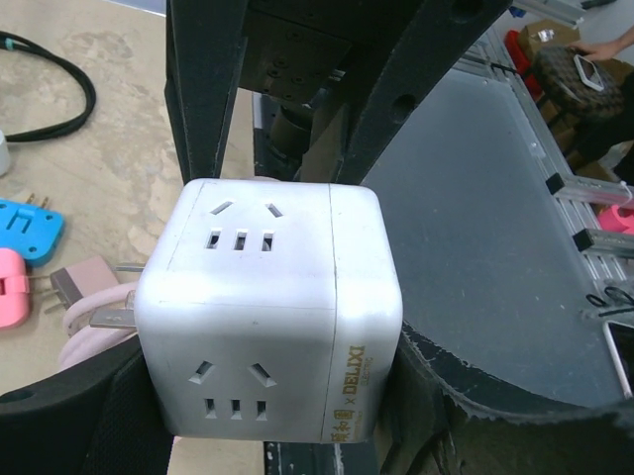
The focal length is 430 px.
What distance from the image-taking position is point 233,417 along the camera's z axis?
105mm

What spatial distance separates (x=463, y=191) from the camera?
2.117ft

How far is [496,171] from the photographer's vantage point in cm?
70.7

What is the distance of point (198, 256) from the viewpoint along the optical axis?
95mm

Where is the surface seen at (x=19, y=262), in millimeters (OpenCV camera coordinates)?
(-250, 21, 347)

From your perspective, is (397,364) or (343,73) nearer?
(397,364)

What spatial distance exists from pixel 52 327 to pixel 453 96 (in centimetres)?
72.8

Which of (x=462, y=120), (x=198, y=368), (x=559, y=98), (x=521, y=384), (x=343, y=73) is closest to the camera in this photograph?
(x=198, y=368)

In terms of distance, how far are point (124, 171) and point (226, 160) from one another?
0.119 m

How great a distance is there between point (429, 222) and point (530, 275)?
0.163m

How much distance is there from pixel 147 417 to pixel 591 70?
1.881 meters

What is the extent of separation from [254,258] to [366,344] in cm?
3.1

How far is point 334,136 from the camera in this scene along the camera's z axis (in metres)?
0.148

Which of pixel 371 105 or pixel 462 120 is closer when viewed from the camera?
pixel 371 105

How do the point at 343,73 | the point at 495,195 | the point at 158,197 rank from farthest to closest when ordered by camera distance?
the point at 495,195 → the point at 158,197 → the point at 343,73

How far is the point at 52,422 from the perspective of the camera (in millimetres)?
63

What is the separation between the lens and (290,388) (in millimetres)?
98

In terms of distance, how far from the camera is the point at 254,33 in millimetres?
145

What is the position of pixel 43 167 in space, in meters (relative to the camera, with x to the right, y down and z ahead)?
(-0.281, -0.072, 0.426)

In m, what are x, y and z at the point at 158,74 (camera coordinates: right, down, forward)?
(-0.210, -0.216, 0.557)

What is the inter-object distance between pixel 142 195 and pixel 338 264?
40.8 centimetres

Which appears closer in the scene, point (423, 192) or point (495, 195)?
point (423, 192)

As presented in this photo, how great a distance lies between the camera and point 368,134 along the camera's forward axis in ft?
0.450
